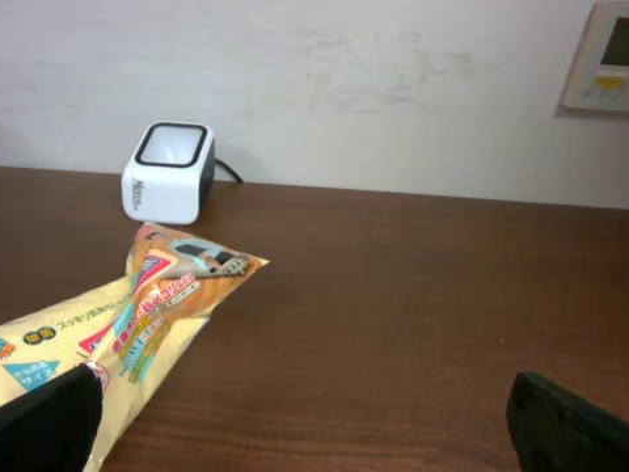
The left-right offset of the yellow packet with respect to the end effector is 4.7 inches left.
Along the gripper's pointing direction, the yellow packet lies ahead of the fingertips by 6.3 inches.
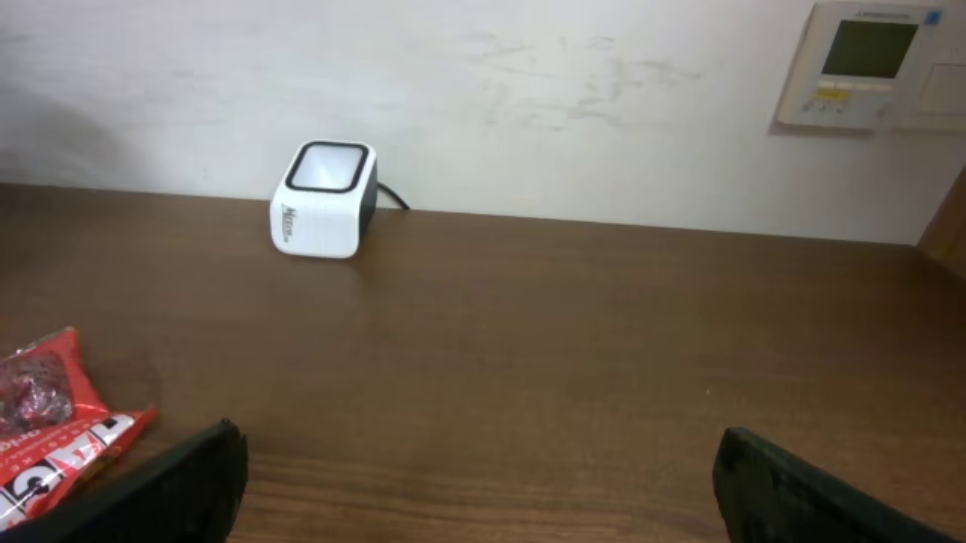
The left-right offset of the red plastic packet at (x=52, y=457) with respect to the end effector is 8.5 inches left.
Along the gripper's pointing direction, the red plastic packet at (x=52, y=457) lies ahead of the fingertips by 4.3 inches.
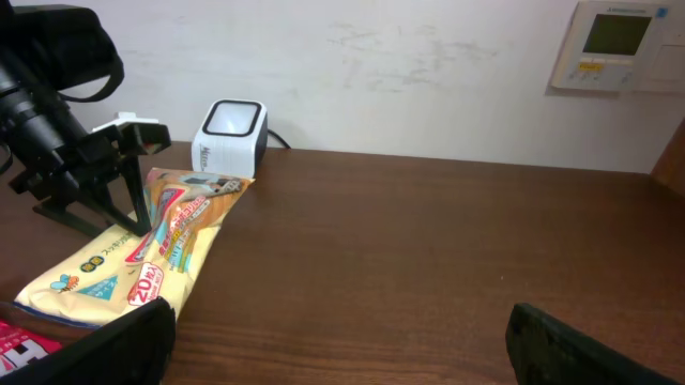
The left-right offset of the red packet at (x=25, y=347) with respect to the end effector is 8.6 inches left.
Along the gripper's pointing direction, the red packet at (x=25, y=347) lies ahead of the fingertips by 3.9 inches.
